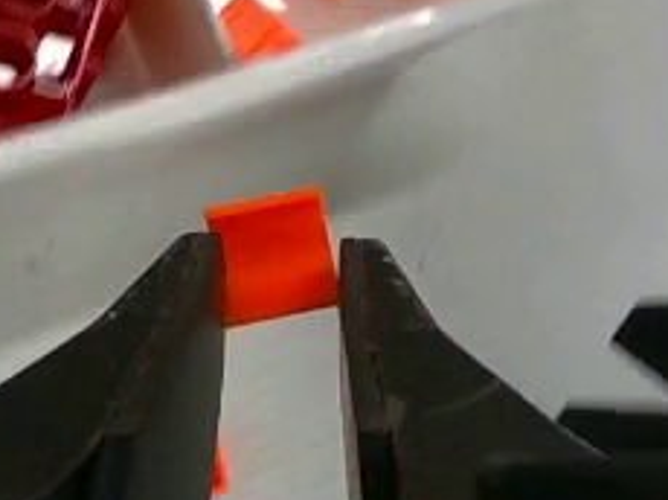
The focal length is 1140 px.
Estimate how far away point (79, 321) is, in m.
0.277
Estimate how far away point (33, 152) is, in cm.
18.9
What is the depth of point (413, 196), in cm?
31.4
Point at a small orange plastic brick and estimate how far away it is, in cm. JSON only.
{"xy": [274, 239], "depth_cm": 15.3}
